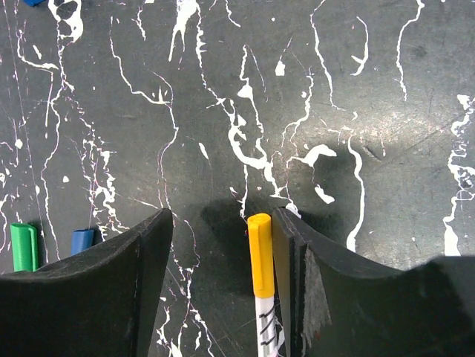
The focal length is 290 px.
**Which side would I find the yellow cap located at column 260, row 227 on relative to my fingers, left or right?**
right

